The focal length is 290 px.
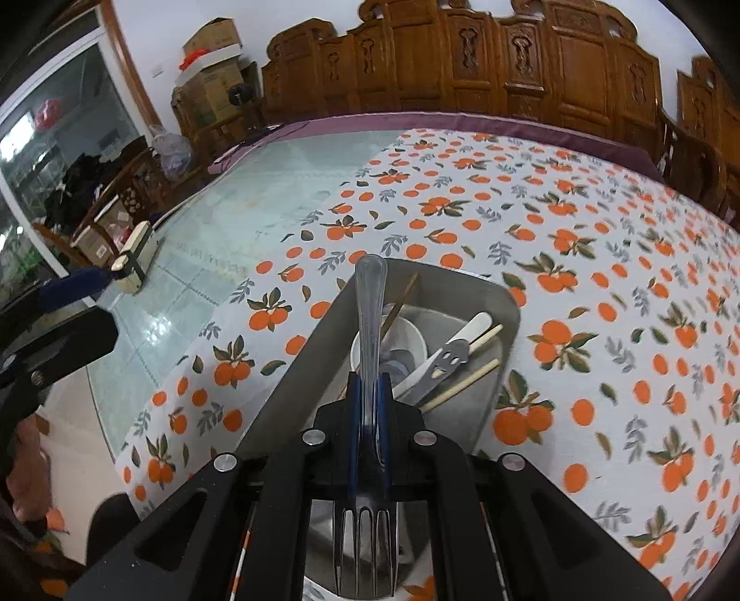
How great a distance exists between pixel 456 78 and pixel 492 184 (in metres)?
0.946

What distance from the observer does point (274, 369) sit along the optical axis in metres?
0.242

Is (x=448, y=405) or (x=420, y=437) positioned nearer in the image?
(x=420, y=437)

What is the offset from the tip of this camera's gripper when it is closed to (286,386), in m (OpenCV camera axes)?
(-0.054, 0.011, 0.045)

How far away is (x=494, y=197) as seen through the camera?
1.063 feet

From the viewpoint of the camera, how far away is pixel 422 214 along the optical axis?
0.330 m

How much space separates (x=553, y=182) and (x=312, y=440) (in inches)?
17.49

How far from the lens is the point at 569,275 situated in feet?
0.748

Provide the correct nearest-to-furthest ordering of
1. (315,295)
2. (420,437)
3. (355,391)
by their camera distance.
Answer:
(420,437)
(355,391)
(315,295)

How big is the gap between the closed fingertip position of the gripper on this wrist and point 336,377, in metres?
0.098

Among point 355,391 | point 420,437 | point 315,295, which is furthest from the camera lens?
point 315,295

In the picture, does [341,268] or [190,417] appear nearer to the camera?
[190,417]

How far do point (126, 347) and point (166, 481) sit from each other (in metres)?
0.268

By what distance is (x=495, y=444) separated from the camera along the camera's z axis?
0.164m

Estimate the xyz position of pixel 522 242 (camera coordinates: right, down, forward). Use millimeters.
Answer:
(164, -74, 267)

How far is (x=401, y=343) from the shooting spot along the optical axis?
19.9 centimetres

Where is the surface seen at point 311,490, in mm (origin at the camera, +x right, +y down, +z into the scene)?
(-15, 48, 65)

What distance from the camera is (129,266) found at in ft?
1.288

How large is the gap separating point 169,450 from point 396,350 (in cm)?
24.5

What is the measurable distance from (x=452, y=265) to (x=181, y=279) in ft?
1.340

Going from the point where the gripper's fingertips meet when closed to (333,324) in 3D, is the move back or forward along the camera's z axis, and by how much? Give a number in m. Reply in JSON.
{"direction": "forward", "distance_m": 0.073}

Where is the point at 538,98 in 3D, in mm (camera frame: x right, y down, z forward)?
(648, -815, 704)

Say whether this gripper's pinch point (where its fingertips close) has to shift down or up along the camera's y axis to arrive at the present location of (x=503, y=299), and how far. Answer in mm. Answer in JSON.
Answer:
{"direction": "up", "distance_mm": 45}

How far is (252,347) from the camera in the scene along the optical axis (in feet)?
0.862

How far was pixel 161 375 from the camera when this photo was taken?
0.279 metres

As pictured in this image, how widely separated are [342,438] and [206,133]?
185.5 centimetres
